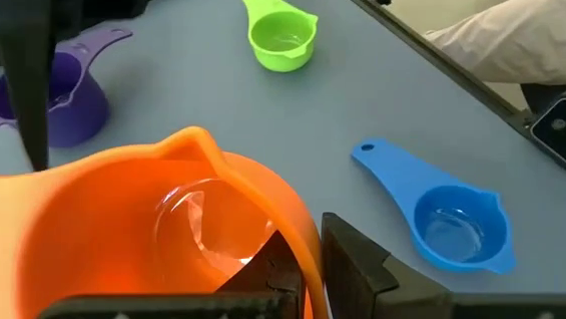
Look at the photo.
Under 400mm from the camera, the spot at pixel column 509, row 161? (Y/N)
Y.

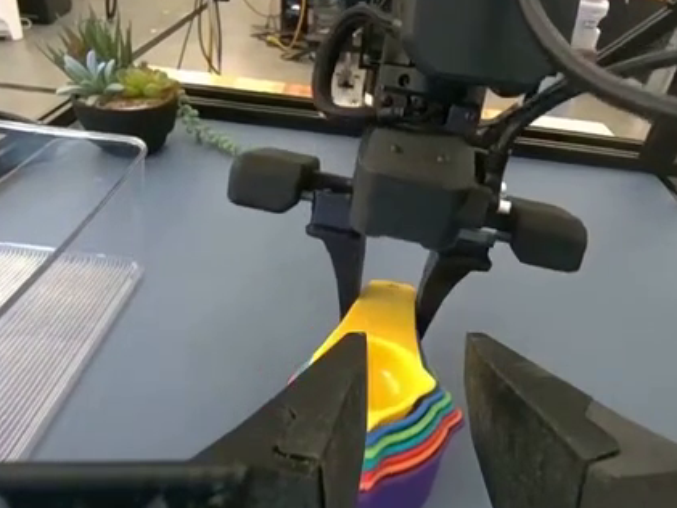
Under 39mm from the camera, the spot at pixel column 539, row 483? (Y/N)
N.

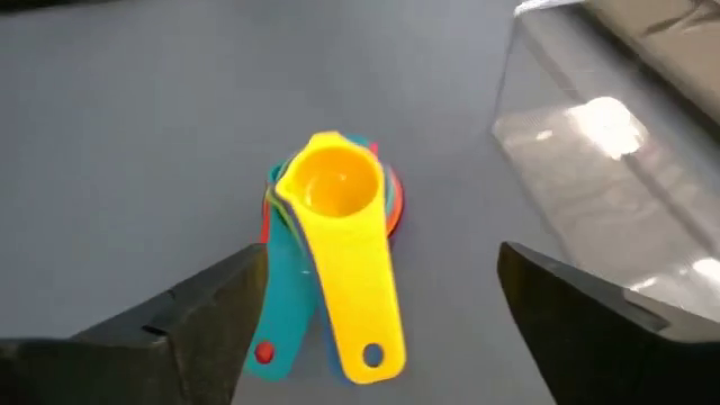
Under 100mm from the camera, the spot at pixel column 170, row 215? (Y/N)
N.

